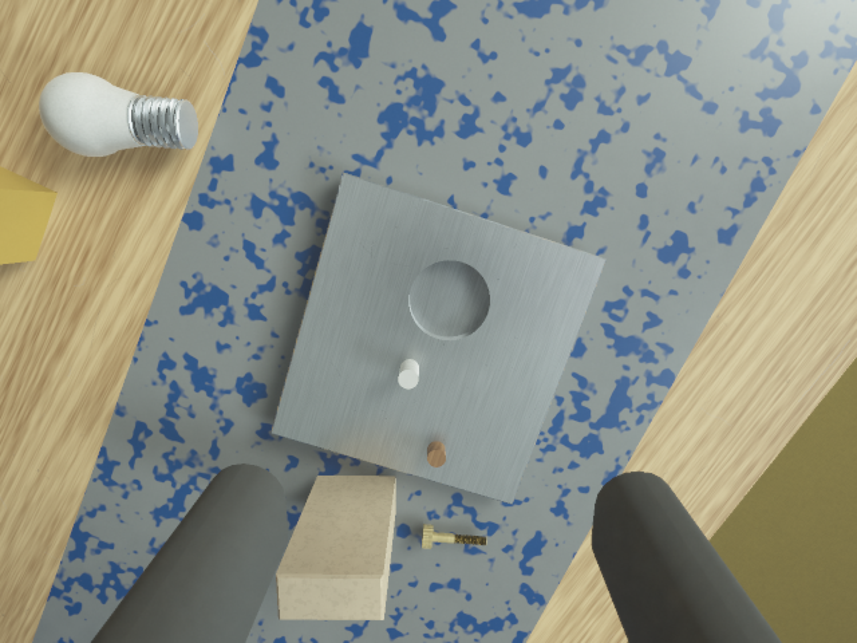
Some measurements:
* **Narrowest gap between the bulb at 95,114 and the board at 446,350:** 5.3 cm
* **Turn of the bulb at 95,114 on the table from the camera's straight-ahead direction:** 85 degrees
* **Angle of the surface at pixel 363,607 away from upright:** 90 degrees
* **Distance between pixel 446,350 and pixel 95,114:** 14.3 cm
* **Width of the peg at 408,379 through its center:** 0.7 cm
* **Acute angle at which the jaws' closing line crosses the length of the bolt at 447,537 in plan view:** 5 degrees
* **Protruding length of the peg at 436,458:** 0.8 cm
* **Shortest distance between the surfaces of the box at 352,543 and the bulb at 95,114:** 13.5 cm
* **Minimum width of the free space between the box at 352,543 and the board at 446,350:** 0.7 cm
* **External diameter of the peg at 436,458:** 0.7 cm
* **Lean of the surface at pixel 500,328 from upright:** 90 degrees
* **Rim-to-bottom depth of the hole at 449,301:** 0.6 cm
